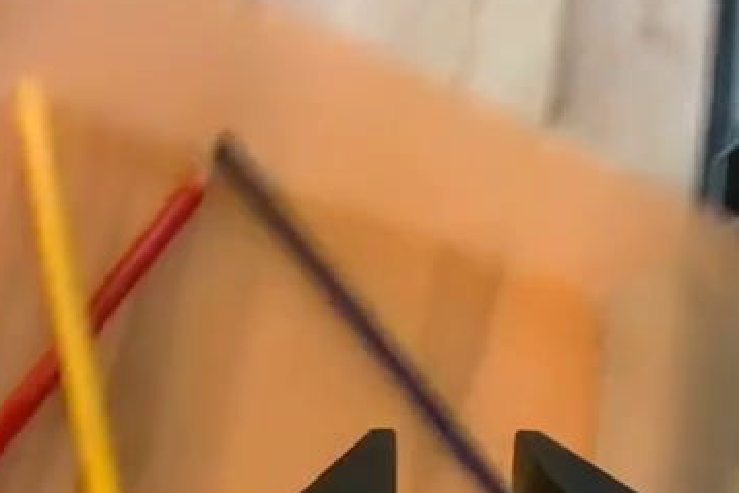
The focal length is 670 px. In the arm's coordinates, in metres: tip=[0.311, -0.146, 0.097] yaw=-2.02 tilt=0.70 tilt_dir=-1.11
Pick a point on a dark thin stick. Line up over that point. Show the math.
Dark thin stick: at (232, 163)
Spot straight below the gripper: (277, 468)
Gap right in the picture ≈ -0.019 m
Gap up in the picture ≈ 0.094 m
Picture right, in the arm's axes = (cos(yaw), sin(yaw)) = (cos(-2.02), sin(-2.02)) = (-0.434, -0.901)
Picture up, in the arm's axes = (-sin(yaw), cos(yaw)) = (0.901, -0.434)
Move = gap right · picture right + gap up · picture up = -0.019 · (-0.434, -0.901) + 0.094 · (0.901, -0.434) = (0.093, -0.024) m
Goal = tip + move = (0.311, -0.146) + (0.093, -0.024) = (0.404, -0.170) m
Length of the move = √(0.093² + (-0.024)²) = 0.096 m
Lined up to begin with (within 0.02 m)? 0.096 ≥ 0.02, so no
